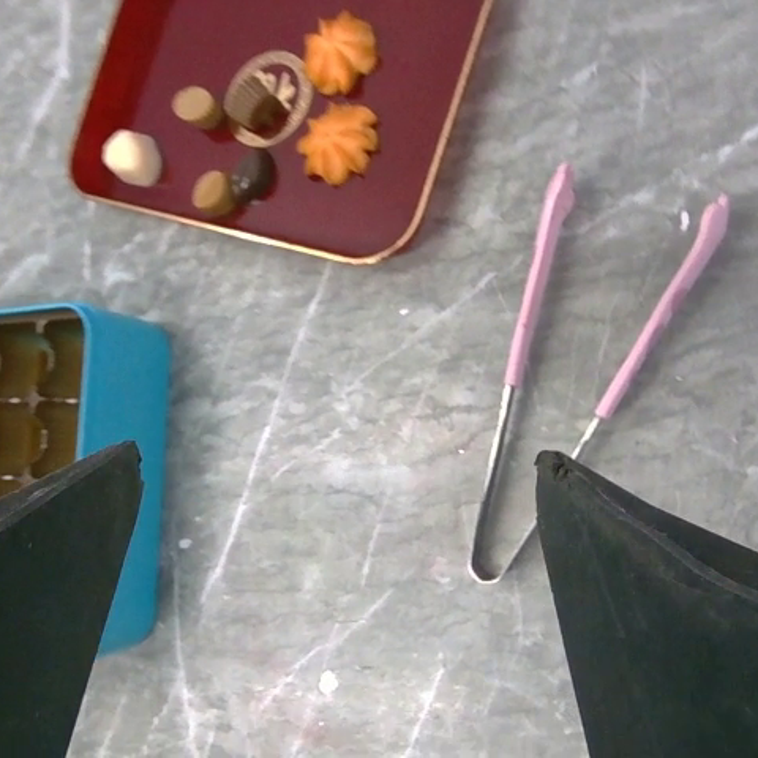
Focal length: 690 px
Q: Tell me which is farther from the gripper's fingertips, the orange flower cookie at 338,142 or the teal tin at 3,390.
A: The teal tin
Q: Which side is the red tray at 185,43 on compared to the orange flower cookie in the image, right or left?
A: Left
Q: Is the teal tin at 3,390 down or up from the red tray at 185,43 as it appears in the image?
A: Down
